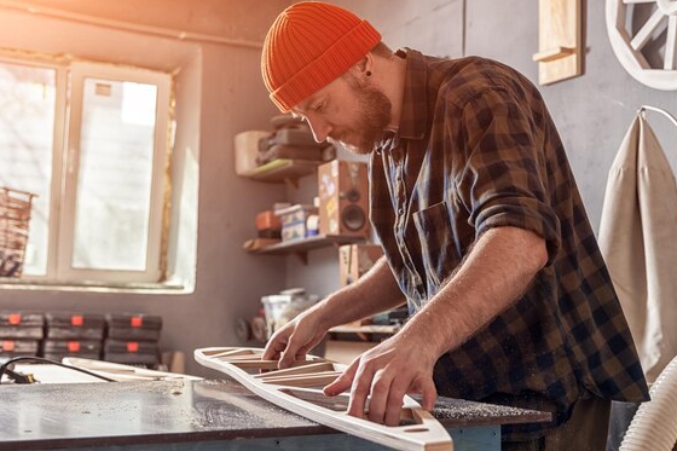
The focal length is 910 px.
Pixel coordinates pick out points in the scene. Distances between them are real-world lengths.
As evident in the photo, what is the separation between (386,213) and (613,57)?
5.19 feet

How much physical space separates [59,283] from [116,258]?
405 mm

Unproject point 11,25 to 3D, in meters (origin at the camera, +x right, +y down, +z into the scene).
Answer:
(-1.88, -1.15, 5.26)

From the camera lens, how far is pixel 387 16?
4.85 meters

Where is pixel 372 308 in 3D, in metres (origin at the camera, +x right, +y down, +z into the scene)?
(0.08, 0.19, 2.10)

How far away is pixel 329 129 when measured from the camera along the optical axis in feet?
6.17

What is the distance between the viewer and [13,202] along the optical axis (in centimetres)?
513

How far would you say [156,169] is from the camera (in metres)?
5.85

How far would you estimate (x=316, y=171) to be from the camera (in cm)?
528

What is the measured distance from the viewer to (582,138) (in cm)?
338

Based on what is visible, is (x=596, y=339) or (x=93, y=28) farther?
(x=93, y=28)

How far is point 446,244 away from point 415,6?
3.10 metres

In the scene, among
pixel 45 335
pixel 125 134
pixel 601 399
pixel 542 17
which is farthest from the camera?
pixel 125 134

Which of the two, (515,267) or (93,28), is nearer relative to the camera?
(515,267)

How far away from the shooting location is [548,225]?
1435 millimetres

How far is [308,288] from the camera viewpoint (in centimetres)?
546

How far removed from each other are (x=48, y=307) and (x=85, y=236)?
0.62 metres

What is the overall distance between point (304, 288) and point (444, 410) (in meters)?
4.14

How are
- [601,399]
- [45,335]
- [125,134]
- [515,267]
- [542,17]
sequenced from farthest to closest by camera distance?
[125,134] → [45,335] → [542,17] → [601,399] → [515,267]

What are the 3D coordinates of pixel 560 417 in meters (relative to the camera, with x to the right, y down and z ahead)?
(0.39, 0.34, 1.59)

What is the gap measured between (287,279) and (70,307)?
1334mm

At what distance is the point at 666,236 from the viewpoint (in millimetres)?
2690

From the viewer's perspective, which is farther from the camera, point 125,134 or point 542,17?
point 125,134
